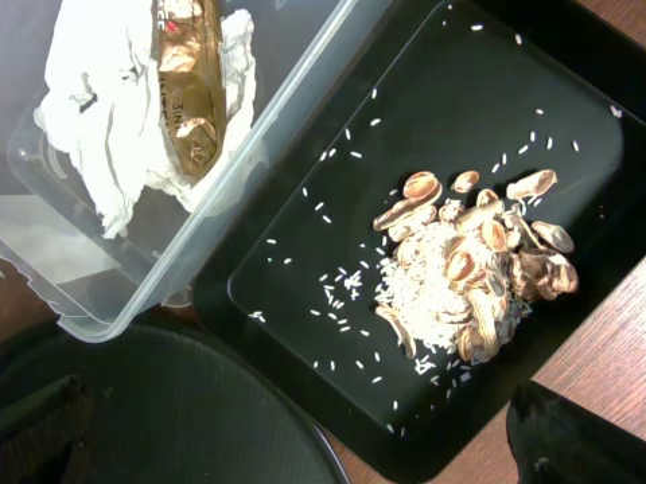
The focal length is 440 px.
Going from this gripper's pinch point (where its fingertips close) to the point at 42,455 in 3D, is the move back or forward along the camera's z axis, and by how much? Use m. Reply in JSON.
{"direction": "back", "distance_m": 0.020}

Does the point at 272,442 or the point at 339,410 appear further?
the point at 272,442

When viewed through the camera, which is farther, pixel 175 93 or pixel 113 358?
pixel 113 358

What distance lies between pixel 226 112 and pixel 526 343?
236 mm

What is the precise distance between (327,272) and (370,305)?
3.6 centimetres

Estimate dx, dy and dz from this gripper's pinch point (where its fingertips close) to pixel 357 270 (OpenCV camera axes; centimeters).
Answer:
(2.8, -1.5, 19.9)

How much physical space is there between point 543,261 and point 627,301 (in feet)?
0.210

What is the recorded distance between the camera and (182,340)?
31.2 centimetres

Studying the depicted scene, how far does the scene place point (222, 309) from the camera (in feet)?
0.973

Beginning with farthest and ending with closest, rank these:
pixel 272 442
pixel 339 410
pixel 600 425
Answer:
pixel 272 442 → pixel 339 410 → pixel 600 425

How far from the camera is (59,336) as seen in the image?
32.6cm

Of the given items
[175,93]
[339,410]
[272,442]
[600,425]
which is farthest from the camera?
[272,442]

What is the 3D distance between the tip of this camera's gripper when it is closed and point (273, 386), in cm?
20.3

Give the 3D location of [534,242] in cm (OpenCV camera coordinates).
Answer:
(12.7, 0.0, 27.0)

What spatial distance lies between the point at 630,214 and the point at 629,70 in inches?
3.20

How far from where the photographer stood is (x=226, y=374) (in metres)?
0.311

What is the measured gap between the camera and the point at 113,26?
10.57 inches

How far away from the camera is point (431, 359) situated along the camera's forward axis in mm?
292

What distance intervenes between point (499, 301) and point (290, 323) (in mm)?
136

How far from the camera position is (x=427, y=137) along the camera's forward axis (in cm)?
28.1

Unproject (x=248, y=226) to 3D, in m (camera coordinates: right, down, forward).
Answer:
(-0.051, -0.010, 0.294)

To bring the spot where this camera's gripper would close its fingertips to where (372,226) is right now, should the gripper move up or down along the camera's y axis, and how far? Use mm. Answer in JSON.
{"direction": "up", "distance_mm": 45}

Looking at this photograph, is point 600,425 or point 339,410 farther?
point 339,410

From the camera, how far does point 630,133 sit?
0.265 metres

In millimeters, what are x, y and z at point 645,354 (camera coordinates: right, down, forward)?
(196, 69, 276)

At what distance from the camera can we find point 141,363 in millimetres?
320
